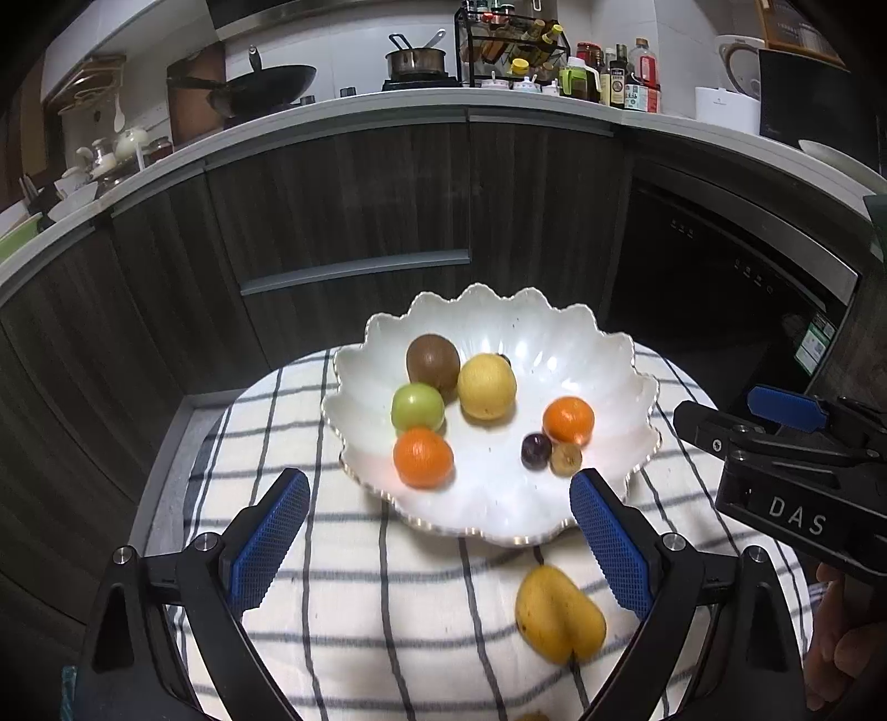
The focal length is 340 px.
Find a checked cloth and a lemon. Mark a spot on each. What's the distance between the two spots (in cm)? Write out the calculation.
Checked cloth: at (344, 598), depth ~ 20.3 cm
Lemon: at (487, 386), depth ~ 28.5 cm
Gap across the image ~ 18.8 cm
Depth gap = 28.5 - 20.3 = 8.2 cm
Distance = sqrt(gap across the image**2 + depth gap**2) = sqrt(18.8**2 + 8.2**2) = 20.5 cm
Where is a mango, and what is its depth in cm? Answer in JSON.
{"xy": [559, 615], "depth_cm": 16.3}
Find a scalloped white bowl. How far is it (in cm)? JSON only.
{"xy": [587, 344], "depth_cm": 33.2}
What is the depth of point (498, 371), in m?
0.288
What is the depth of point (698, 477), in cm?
25.0
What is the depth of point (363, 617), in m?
0.193
